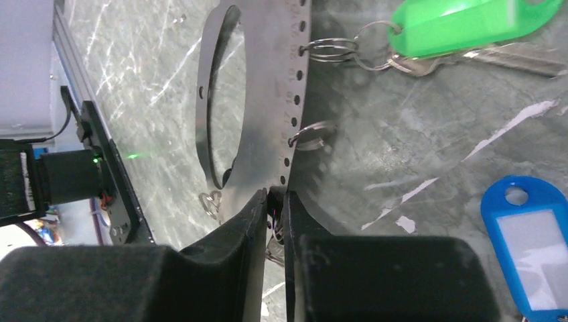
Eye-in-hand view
Looking at this image, would you say the green-tagged key at (448, 26) sits within 5 cm of the gripper's fingertips in a direct line?
A: Yes
B: No
-> B
If the gripper moves to the left, does it get farther from the blue-tagged key at (523, 202)?
A: Yes
B: No
-> A
